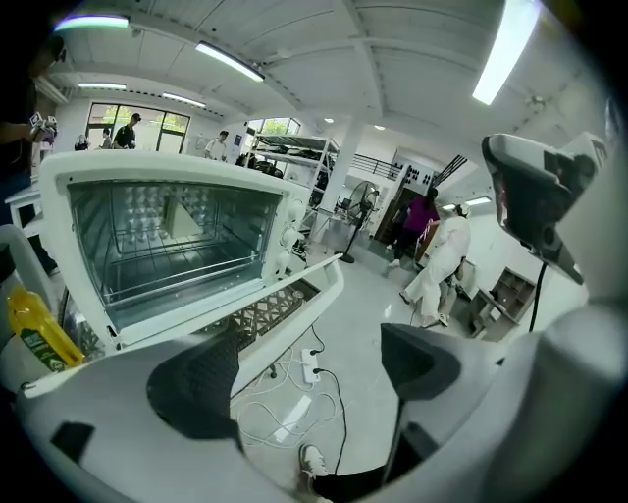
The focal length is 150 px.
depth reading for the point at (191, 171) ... 0.13 m.
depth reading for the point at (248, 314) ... 0.31 m.
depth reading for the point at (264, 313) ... 0.32 m.
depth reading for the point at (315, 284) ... 1.67 m.
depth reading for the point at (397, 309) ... 1.65 m.
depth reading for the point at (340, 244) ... 3.03 m.
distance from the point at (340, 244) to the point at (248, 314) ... 2.85 m.
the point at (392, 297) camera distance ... 1.90 m.
